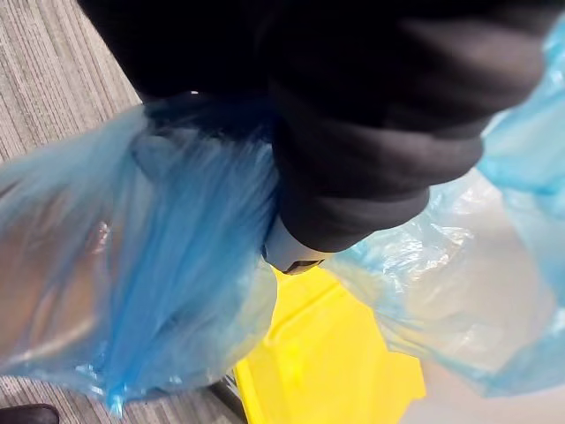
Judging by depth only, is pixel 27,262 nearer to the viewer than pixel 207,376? Yes
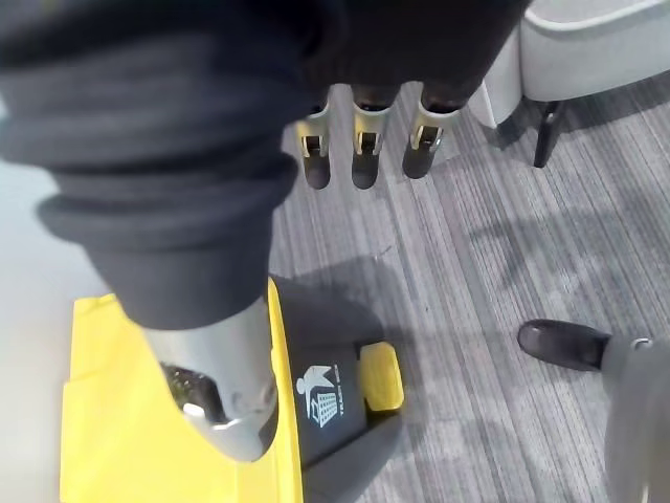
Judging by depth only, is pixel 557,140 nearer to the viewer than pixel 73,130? No
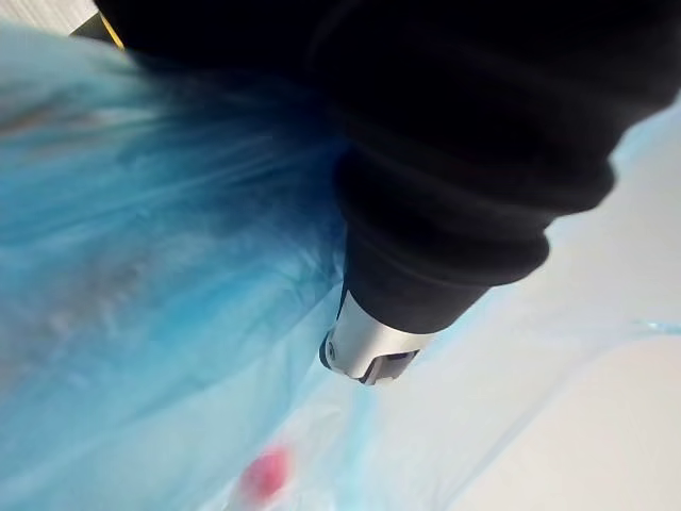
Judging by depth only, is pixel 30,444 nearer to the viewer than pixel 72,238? Yes
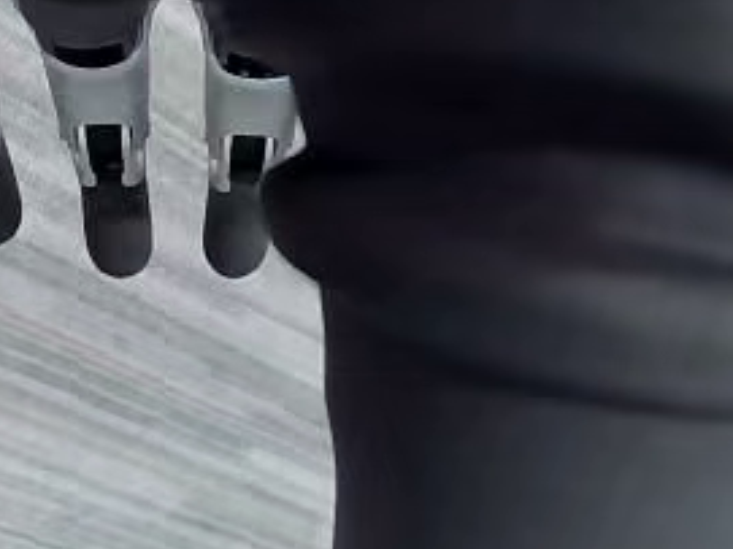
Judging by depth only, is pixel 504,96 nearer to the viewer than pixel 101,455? Yes
